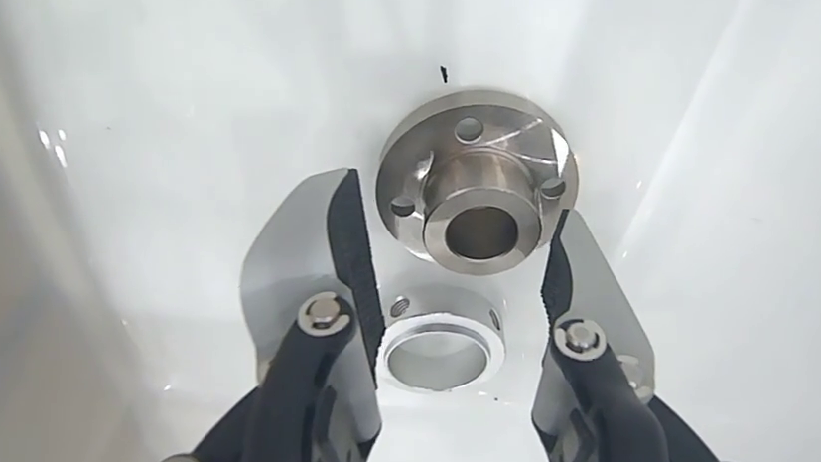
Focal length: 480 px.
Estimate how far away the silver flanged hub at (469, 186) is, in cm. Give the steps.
True size: about 4.9 cm
Opposite edges: (421, 256), (529, 101)
Size in pixels = sqrt((529 - 421)^2 + (256 - 101)^2) = 189 px
Depth = focal length * true size / size in pixels = 480 * 4.9 / 189 = 12.4 cm
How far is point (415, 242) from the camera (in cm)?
13.4
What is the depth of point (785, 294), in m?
0.178
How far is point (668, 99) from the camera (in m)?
0.127
